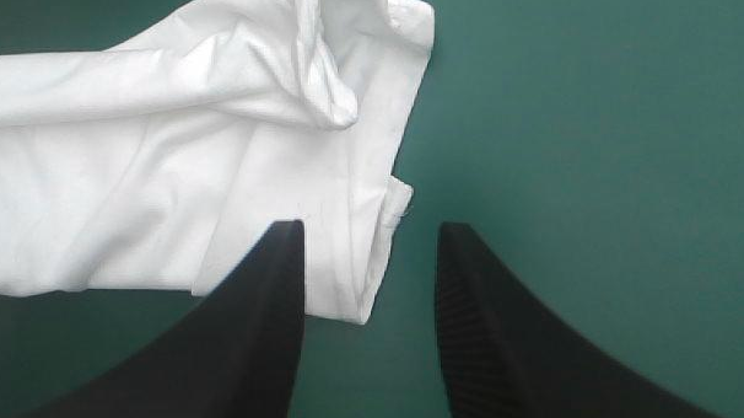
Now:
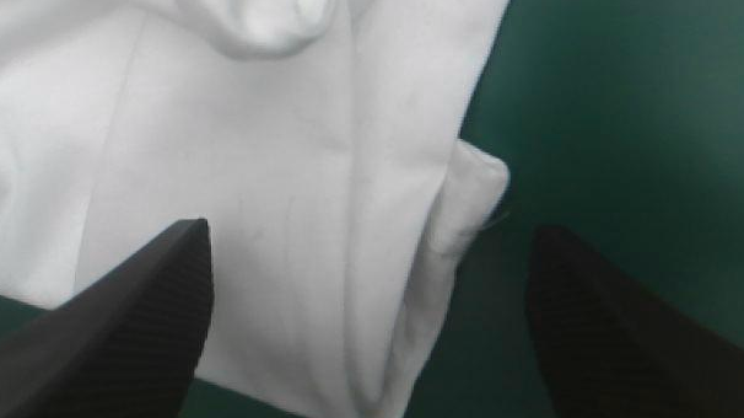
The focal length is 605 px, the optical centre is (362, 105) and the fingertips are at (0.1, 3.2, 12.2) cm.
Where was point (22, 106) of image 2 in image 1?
[184, 168]
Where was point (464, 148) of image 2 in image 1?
[393, 179]
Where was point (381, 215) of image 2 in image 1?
[359, 209]
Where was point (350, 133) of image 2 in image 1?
[347, 171]
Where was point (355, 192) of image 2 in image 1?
[349, 198]
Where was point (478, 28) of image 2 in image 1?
[396, 130]
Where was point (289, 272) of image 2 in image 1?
[322, 235]
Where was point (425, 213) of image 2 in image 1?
[378, 207]
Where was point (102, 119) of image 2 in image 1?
[225, 174]
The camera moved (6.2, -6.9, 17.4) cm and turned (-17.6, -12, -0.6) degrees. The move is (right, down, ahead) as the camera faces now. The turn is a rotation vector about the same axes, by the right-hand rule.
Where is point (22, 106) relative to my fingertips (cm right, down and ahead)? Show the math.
Same point in image 1: (184, 168)
Lens distortion: small
Corrected for the turn = (184, 168) rotated by (17.6, 12, 0.6) degrees = (315, -20)
Parallax in x = 315 - 22 = 293 px
Pixels from centre = 315 - 362 = -47 px
Depth = (focal length * move right - pixels from centre * move ahead) / parallax = (605 * 6.2 - (-47) * 17.4) / 293 = (3751 - (-817.8)) / 293 = 4568.8 / 293 = 15.6 cm
Right of the camera = (x - centre x) * depth / focal length = (22 - 362) * 15.6 / 605 = -8.8 cm
Down from the camera = (y - centre y) * depth / focal length = (106 - 105) * 15.6 / 605 = 0.0 cm
Offset = (right, down, depth) - fingertips = (-8.8, 0.0, 15.6) - (0.1, 3.2, 12.2) = (-8.9, -3.2, 3.4) cm
Between the fingers? no
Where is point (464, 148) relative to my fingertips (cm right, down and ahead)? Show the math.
Same point in image 1: (393, 179)
Lens distortion: small
Corrected for the turn = (393, 179) rotated by (17.6, 12, 0.6) degrees = (526, -9)
Parallax in y = -9 - 148 = -157 px
Pixels from centre = -9 - 105 = -114 px
Depth = (focal length * move down - pixels from centre * move ahead) / parallax = (605 * (-6.9) - (-114) * 17.4) / (-157) = (-4174.5 - (-1983.6)) / (-157) = -2190.9 / (-157) = 14.0 cm
Right of the camera = (x - centre x) * depth / focal length = (464 - 362) * 14.0 / 605 = 2.4 cm
Down from the camera = (y - centre y) * depth / focal length = (148 - 105) * 14.0 / 605 = 1.0 cm
Offset = (right, down, depth) - fingertips = (2.4, 1.0, 14.0) - (0.1, 3.2, 12.2) = (2.3, -2.2, 1.8) cm
Between the fingers? no
